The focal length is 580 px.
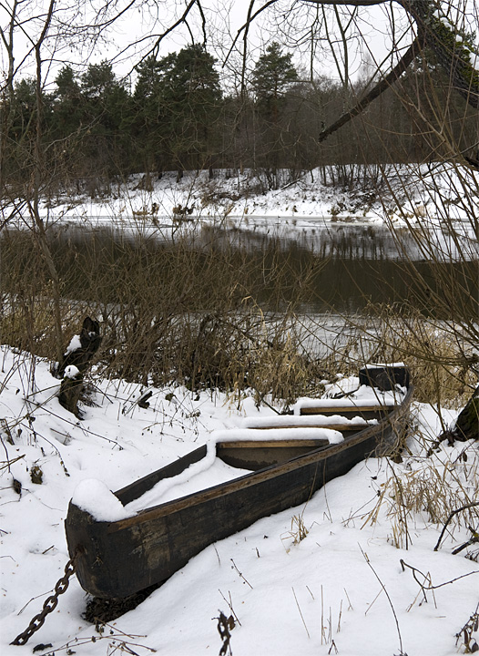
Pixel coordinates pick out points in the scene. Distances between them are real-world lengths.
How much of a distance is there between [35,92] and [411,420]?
4595 mm

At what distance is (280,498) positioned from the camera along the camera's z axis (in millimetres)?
3730

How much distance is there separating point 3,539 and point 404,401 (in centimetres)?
327

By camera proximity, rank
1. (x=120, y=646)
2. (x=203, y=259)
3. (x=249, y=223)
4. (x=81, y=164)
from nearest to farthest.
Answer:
(x=120, y=646)
(x=81, y=164)
(x=203, y=259)
(x=249, y=223)

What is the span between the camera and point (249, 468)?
426 cm

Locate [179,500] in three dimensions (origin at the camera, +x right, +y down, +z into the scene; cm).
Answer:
(-32, 92, 308)

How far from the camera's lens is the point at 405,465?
14.5 ft

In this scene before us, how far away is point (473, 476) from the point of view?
3.93m

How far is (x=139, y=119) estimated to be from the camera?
341 inches

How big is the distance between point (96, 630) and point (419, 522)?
6.39 ft

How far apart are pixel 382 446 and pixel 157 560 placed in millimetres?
2262

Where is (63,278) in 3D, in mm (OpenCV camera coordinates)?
(-2356, -664, 7742)

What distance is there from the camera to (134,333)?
6910 millimetres

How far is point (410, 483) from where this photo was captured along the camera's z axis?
3543mm

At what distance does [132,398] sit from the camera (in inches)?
228

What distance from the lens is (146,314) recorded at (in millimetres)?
6758

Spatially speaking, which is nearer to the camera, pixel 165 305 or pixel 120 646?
pixel 120 646

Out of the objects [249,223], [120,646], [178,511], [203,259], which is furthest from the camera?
[249,223]

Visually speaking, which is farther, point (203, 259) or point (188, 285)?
point (203, 259)

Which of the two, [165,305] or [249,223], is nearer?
[165,305]

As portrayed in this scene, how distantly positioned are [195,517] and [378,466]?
185 centimetres

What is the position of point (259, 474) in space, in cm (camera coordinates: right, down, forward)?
(13, 90, 356)

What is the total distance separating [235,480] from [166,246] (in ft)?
13.8
